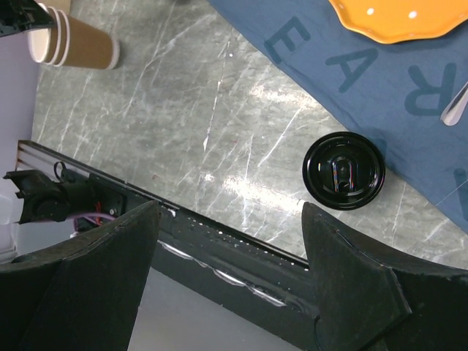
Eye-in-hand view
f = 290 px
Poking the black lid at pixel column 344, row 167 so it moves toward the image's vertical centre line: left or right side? right
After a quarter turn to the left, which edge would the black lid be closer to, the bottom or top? top
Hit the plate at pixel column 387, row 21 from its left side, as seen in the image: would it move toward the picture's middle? no
